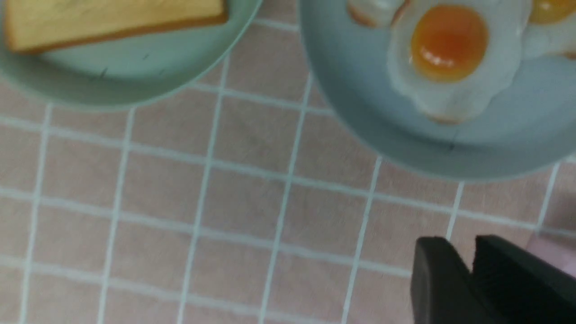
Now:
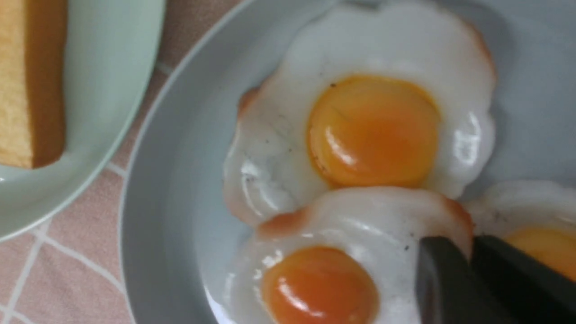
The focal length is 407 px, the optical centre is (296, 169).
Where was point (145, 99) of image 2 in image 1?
out of view
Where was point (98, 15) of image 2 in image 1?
out of view
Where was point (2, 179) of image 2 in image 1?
[193, 55]
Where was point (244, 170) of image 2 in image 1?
out of view
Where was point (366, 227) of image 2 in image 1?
out of view
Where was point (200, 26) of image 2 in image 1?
out of view
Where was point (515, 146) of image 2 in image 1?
out of view
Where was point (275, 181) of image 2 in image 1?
out of view
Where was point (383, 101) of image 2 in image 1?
out of view
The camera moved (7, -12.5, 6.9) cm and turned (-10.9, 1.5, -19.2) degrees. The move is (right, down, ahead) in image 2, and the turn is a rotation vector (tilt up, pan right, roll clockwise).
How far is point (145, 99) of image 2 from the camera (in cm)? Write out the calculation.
Match in image 1: out of view, so can't triangulate
Depth by eye ≈ 13.4 cm
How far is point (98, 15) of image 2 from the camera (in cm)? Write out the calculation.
Match in image 1: out of view, so can't triangulate
Depth by eye ≈ 12.5 cm
